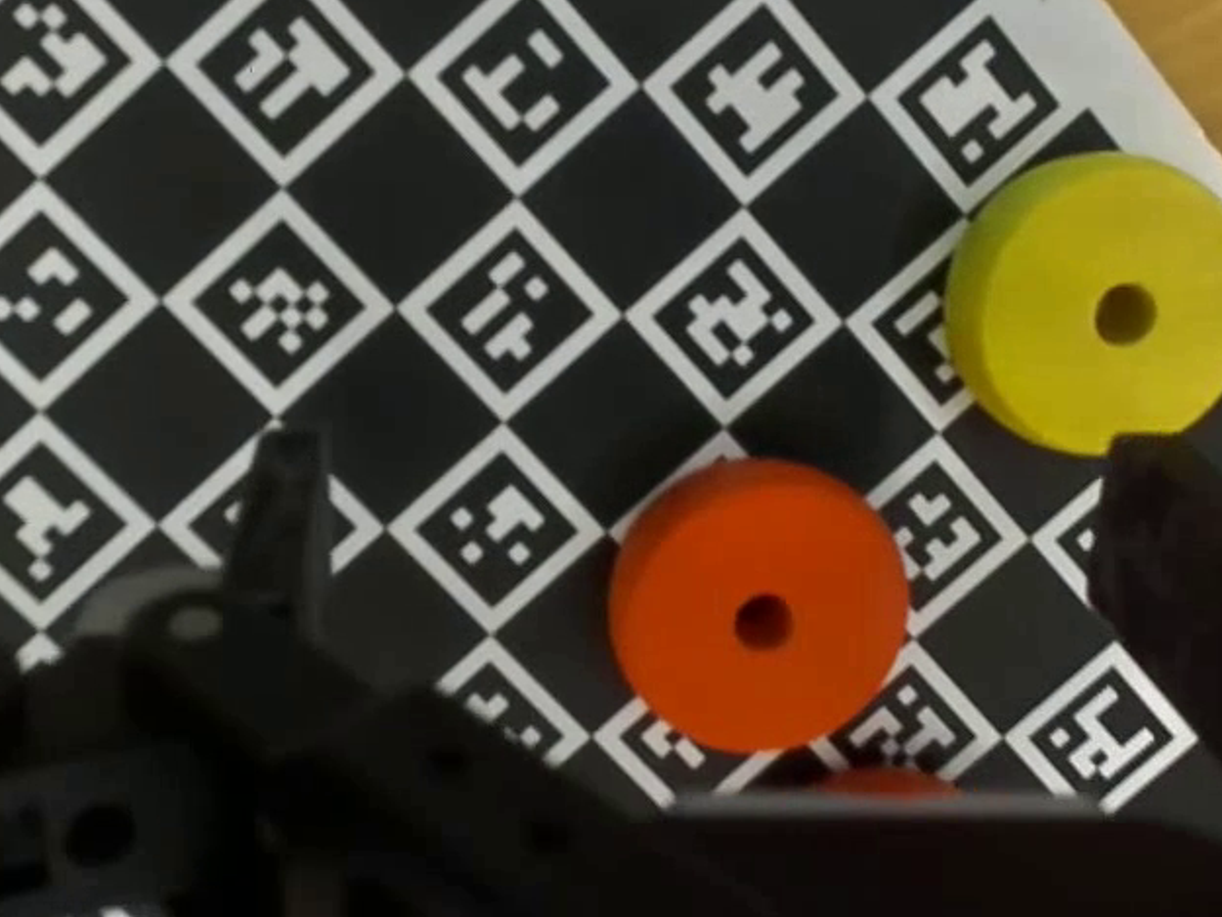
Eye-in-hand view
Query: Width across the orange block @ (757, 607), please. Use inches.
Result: ~1.4 inches
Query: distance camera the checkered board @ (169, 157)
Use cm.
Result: ~16.9 centimetres
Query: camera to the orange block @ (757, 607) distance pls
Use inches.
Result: ~7.2 inches
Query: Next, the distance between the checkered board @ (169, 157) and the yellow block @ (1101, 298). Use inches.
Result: ~4.6 inches
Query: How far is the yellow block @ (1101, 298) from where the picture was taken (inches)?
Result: ~7.0 inches
